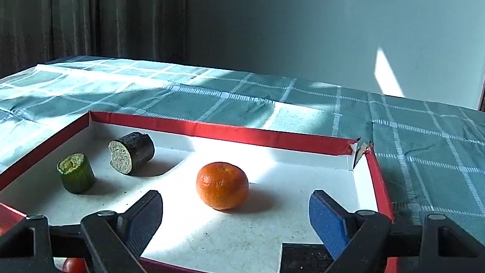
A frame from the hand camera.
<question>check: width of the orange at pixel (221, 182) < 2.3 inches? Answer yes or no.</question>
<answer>yes</answer>
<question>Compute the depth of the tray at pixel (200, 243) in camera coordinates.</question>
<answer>9.1 inches</answer>
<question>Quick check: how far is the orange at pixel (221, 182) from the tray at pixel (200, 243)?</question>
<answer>2.0 inches</answer>
